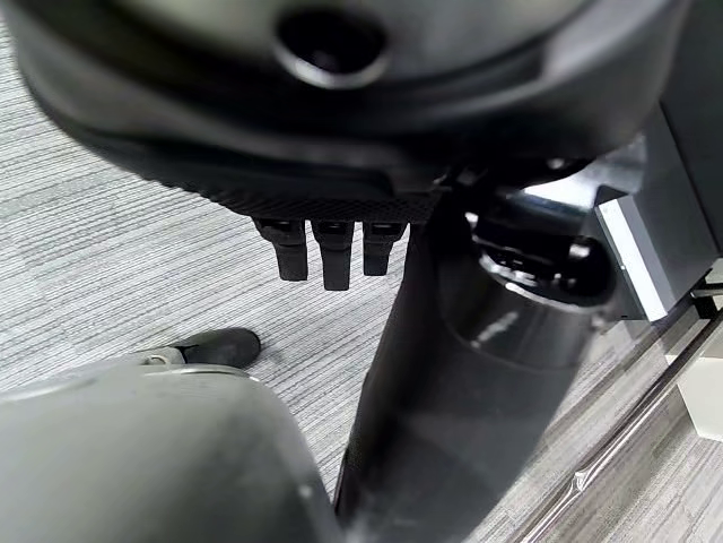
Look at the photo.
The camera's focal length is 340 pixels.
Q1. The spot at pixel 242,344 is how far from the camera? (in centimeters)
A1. About 54.4cm.

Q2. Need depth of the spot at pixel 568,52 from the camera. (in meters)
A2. About 0.045m.

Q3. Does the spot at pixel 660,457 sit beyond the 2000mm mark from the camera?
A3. No.

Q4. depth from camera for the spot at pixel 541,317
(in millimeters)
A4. About 61mm.

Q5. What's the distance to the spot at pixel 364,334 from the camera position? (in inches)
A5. About 25.9in.

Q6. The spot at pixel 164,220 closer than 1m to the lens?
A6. Yes.

